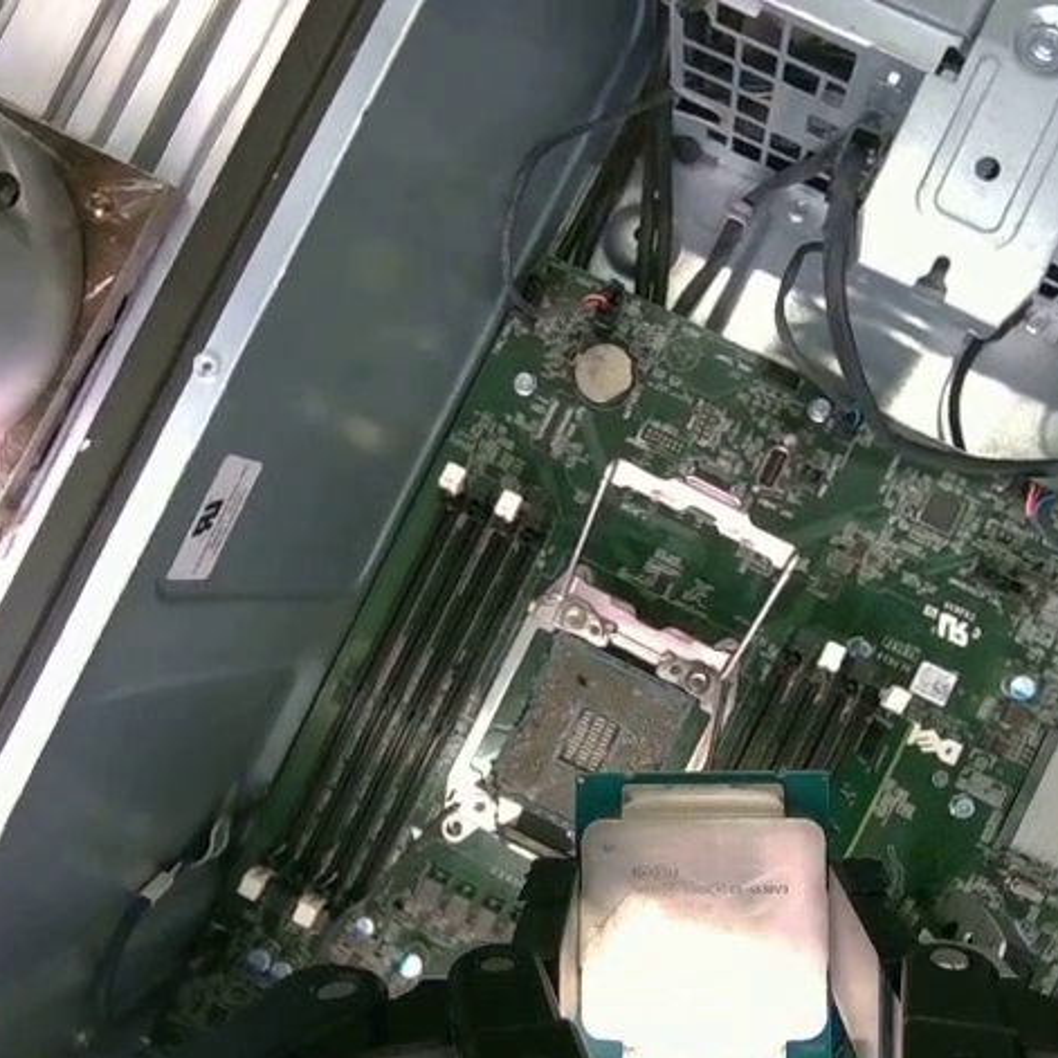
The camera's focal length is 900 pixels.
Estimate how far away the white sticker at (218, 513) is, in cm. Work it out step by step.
Real size ≈ 3.0 cm
Endpoints: (186, 580), (245, 458)
Size in the image = sqrt((245 - 186)^2 + (580 - 458)^2) = 136 px
Distance = focal length * real size / size in the image = 900 * 3.0 / 136 = 19.9 cm
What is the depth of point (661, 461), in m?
0.304
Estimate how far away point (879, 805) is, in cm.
29.6
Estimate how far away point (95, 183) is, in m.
0.327
